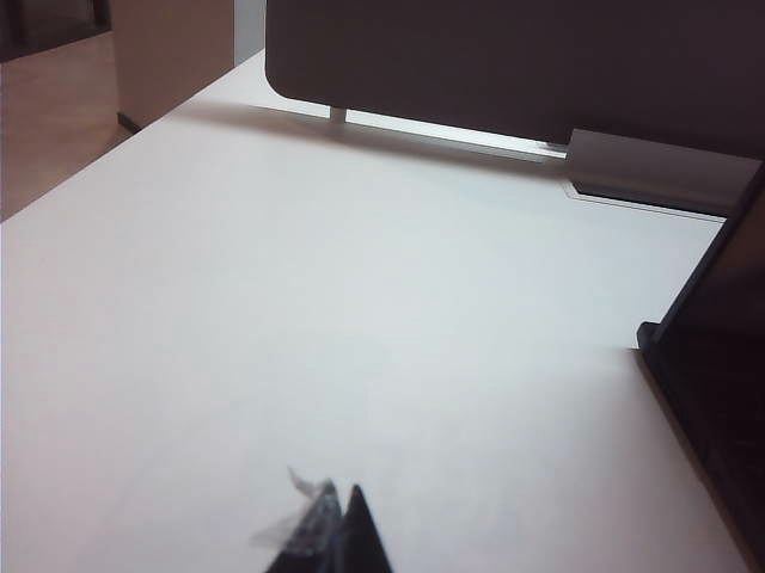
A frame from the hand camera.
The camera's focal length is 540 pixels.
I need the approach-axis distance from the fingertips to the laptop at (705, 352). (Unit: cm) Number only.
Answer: 23.4
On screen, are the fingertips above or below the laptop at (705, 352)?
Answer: below
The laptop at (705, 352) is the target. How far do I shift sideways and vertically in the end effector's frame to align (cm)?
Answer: right by 21.5 and down by 13.4
